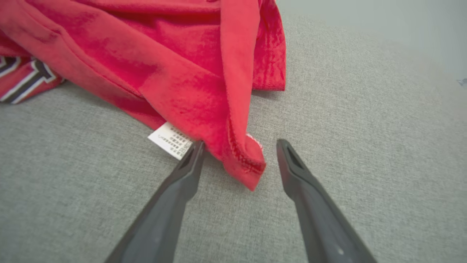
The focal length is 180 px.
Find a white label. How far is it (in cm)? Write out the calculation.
Position in the image: (171, 140)
Endpoints: (163, 149), (178, 129)
Size in pixels = √((178 - 163)² + (149 - 129)²) = 25 px
Physical size ≈ 1.5 cm
Depth = focal length × physical size / size in pixels = 180 × 1.5 / 25 = 10.8 cm
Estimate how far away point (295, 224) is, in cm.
11.3
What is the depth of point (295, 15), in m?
0.287
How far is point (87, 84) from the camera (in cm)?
11.2
